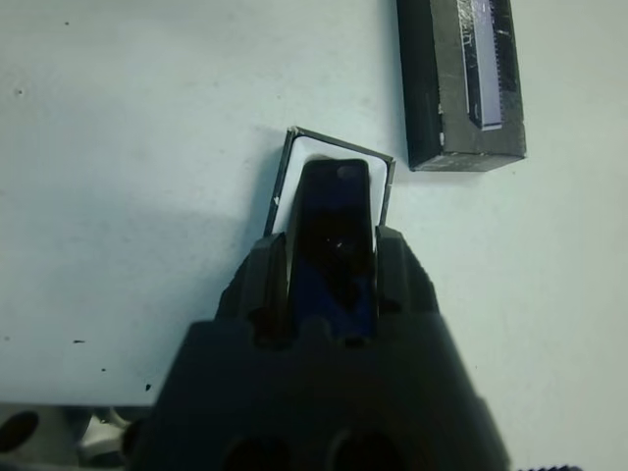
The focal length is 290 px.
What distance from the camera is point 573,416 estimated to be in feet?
0.638

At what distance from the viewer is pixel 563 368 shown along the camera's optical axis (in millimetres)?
192

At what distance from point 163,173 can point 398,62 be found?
0.135m

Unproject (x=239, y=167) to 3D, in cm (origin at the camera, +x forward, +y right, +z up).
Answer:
(13.4, -3.9, 3.9)

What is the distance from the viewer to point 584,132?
200 millimetres

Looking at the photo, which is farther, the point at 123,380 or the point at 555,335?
the point at 555,335

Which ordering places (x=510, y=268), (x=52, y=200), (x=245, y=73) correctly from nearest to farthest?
(x=52, y=200)
(x=245, y=73)
(x=510, y=268)

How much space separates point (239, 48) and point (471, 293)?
0.581 ft

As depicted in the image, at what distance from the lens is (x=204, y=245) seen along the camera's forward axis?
0.423 feet

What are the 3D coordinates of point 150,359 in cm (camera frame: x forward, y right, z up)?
(12.2, -7.3, -4.5)

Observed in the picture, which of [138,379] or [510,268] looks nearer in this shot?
[138,379]

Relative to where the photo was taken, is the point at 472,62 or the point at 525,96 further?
the point at 525,96

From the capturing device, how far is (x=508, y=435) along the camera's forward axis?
0.177m

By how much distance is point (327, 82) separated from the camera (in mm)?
147

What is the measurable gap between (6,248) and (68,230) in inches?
0.90

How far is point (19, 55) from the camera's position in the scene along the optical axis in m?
0.110

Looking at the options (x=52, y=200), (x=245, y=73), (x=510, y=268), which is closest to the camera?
(x=52, y=200)

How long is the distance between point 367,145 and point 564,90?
0.519 ft

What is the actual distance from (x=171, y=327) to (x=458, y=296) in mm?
150

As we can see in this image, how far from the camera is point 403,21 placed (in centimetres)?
15.6

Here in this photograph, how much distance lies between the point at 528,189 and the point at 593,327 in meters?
0.110

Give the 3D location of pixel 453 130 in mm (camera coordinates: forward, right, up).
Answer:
(138, 62, 58)

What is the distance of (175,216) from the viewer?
0.126 m
